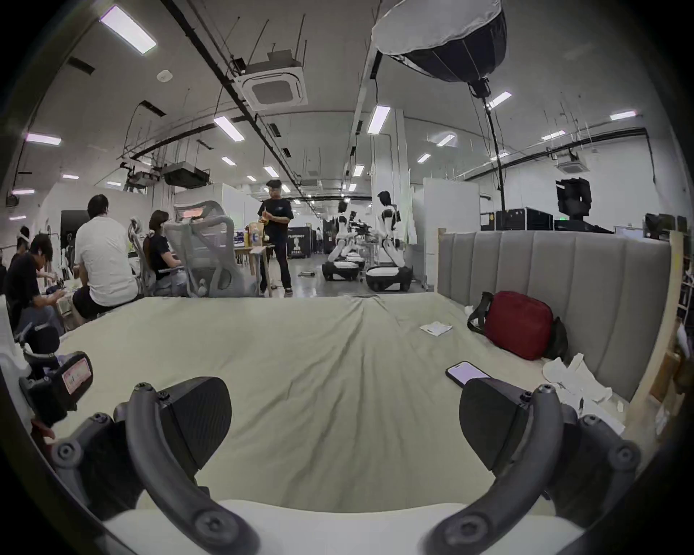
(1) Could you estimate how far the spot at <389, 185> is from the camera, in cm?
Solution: around 564.5 cm
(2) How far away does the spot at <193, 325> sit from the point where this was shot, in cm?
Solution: around 65.9 cm
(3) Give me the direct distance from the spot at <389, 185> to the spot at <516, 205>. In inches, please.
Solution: around 161.7 in
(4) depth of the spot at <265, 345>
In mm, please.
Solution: around 560 mm
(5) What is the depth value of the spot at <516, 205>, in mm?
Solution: around 4646 mm
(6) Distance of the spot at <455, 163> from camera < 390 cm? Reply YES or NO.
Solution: NO
